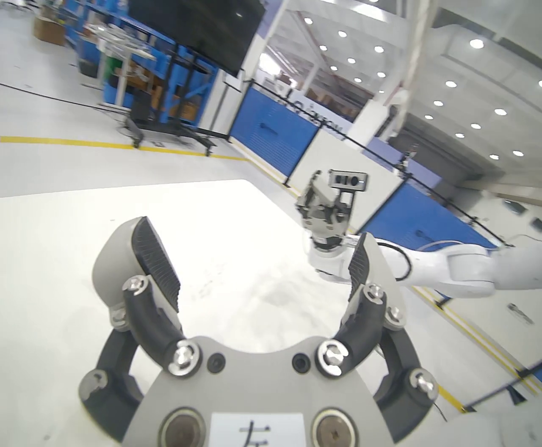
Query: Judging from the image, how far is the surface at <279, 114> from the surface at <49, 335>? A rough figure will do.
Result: approx. 12 ft
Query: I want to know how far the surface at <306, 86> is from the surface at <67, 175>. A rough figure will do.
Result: approx. 19 ft
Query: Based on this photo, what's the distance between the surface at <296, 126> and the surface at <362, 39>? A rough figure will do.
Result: approx. 11 ft
